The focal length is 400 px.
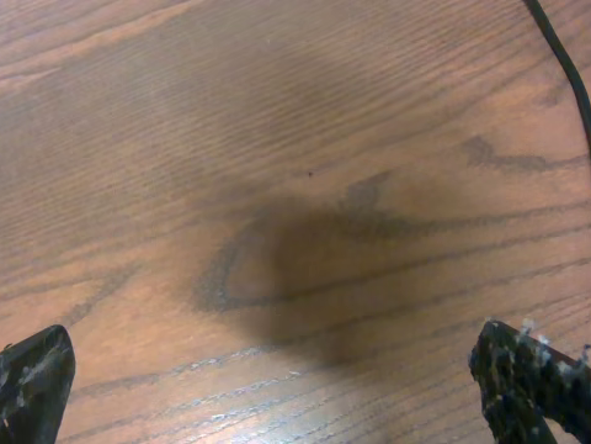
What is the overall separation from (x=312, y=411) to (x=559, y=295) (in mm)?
133

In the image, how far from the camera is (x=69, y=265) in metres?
0.238

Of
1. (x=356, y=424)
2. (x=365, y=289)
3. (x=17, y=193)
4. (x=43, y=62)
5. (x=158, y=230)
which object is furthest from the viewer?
(x=43, y=62)

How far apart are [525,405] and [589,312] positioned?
0.480 ft

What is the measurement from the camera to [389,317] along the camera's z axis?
0.680 ft

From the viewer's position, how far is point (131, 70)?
0.932ft

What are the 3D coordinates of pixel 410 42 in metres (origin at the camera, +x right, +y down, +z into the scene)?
(0.074, -0.115, 0.261)

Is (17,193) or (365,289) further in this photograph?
(17,193)

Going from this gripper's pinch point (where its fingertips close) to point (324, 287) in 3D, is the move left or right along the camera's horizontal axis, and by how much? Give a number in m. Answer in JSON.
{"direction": "right", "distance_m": 0.022}

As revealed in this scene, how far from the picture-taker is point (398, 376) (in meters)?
0.198

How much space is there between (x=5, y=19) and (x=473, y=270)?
0.410 meters

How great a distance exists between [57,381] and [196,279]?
0.464 ft

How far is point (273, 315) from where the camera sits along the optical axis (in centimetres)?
21.4

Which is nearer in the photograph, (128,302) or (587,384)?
(587,384)

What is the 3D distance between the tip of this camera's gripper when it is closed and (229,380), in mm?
124

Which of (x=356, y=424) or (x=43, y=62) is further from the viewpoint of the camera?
(x=43, y=62)

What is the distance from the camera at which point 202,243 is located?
9.15 inches

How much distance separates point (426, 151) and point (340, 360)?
0.126 metres

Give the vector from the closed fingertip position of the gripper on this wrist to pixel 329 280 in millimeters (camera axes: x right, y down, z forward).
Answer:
(25, -3, 122)

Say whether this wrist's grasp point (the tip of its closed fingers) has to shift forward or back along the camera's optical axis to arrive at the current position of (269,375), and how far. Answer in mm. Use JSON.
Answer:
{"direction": "forward", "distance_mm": 110}

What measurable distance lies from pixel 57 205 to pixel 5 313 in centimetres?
7.4

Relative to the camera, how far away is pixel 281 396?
201 millimetres

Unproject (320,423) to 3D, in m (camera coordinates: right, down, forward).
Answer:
(0.012, 0.098, 0.195)

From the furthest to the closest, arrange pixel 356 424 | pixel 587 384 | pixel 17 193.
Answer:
pixel 17 193 → pixel 356 424 → pixel 587 384

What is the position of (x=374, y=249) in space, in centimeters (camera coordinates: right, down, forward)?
(4.2, 1.5, 22.0)

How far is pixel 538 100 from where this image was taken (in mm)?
237

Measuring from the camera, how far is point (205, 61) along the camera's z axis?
27.8 cm
